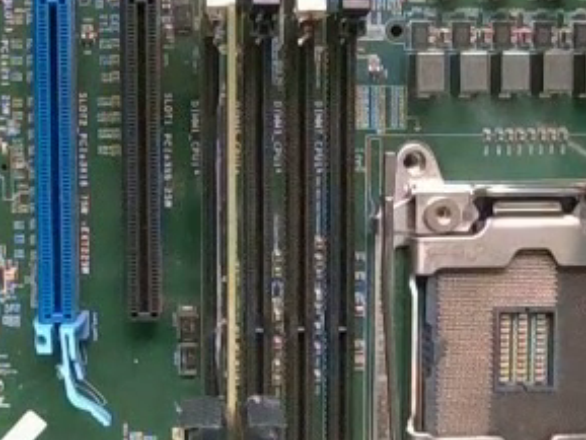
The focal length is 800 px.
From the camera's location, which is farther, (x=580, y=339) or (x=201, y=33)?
(x=580, y=339)

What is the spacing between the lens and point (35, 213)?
0.190 meters

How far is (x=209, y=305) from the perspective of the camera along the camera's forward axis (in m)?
0.199

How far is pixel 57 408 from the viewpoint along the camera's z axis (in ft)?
0.645

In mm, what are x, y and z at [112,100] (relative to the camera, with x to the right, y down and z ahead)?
(-44, -29, 191)

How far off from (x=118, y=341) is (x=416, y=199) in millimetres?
82

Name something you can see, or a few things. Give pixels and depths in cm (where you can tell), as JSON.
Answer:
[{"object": "open processor socket", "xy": [528, 341], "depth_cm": 21.2}, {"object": "ram", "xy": [232, 209]}]

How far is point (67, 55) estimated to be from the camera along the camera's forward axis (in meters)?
0.182

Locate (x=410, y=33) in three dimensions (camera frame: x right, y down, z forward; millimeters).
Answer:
(29, -46, 201)

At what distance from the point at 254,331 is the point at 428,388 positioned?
46mm

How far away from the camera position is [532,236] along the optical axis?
8.12 inches

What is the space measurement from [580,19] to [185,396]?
137mm

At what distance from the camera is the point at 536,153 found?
0.210 meters

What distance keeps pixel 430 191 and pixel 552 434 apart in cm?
7.0

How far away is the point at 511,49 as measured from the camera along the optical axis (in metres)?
0.205

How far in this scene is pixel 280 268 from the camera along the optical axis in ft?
0.658
